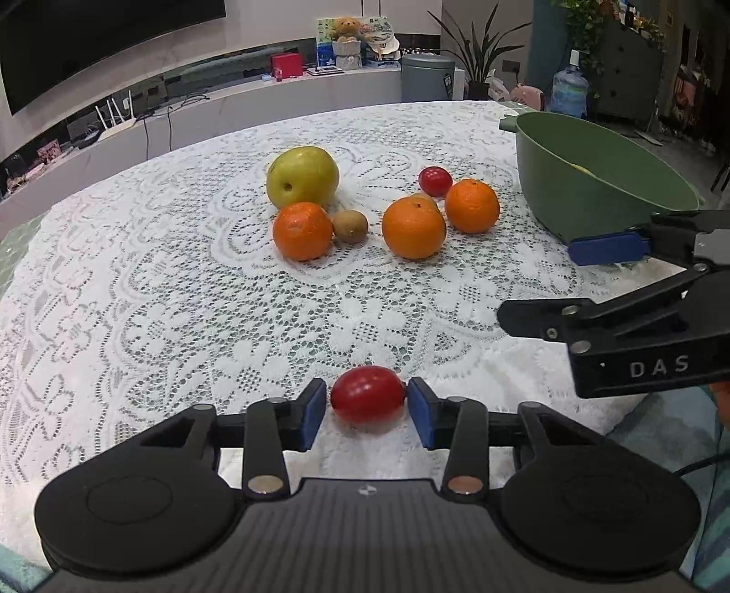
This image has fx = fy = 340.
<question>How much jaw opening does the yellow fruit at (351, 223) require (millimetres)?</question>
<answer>It measures about 26 mm.</answer>
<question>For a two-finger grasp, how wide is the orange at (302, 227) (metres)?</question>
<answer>Somewhere near 0.043 m.</answer>
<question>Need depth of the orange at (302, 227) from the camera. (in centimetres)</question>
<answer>Around 22.5 cm.</answer>
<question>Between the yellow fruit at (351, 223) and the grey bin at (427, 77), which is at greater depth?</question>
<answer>The grey bin lies farther out.</answer>
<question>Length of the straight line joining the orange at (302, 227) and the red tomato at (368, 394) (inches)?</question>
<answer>They're about 5.0 in apart.</answer>
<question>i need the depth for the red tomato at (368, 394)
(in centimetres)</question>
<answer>Its depth is about 14.8 cm.</answer>
